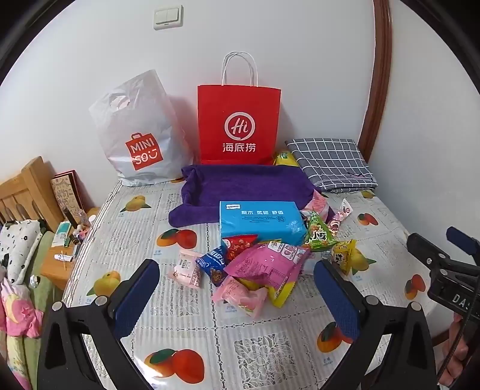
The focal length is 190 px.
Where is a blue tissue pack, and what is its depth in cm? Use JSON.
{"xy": [269, 220], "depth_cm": 32.1}
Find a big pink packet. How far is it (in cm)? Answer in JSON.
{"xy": [267, 264], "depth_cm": 25.3}
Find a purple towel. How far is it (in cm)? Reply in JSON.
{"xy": [209, 184], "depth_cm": 50.7}
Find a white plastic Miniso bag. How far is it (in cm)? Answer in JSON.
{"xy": [140, 133], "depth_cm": 39.5}
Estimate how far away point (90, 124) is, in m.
0.46
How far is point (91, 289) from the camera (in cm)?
22.8
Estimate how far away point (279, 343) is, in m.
0.20
